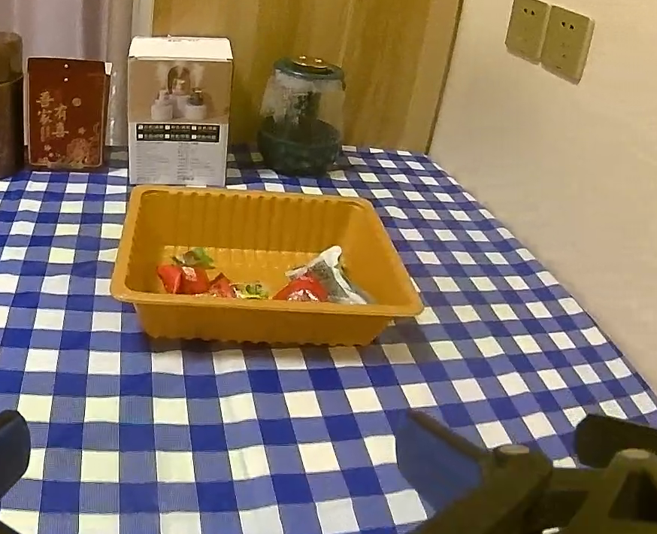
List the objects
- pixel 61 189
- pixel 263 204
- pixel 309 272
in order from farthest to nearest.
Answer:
pixel 61 189, pixel 263 204, pixel 309 272

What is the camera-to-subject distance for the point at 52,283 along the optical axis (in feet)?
1.685

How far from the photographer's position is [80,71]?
63.9 centimetres

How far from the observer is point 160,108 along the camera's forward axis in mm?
675

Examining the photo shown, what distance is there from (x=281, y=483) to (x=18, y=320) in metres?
0.284

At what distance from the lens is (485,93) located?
2.802 feet

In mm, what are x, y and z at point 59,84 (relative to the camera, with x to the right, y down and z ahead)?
(-340, -242, 640)

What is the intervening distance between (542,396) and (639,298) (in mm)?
191

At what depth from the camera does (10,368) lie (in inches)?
16.04

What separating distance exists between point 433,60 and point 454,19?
0.083 m

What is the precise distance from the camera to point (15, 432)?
11.0 centimetres

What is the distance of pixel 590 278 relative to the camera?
2.195ft

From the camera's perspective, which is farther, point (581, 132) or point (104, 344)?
point (581, 132)

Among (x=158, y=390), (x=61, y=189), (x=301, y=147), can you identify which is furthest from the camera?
(x=301, y=147)

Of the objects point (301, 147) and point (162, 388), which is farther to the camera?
point (301, 147)

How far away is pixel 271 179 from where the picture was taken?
80.1cm

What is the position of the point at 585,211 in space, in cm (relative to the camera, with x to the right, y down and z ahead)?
(33.8, -7.1, 67.4)

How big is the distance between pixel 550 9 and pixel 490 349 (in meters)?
0.474

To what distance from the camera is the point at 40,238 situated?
1.871 feet

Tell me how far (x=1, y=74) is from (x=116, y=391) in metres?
0.468

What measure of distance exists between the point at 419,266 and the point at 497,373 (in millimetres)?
185

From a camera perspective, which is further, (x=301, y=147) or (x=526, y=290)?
(x=301, y=147)

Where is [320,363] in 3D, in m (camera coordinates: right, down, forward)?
(-0.006, 0.087, 0.504)
